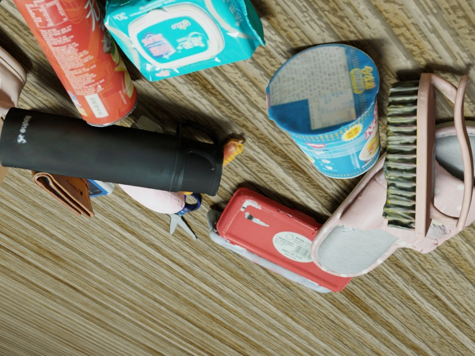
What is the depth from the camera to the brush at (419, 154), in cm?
49.3
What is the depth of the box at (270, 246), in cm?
76.2
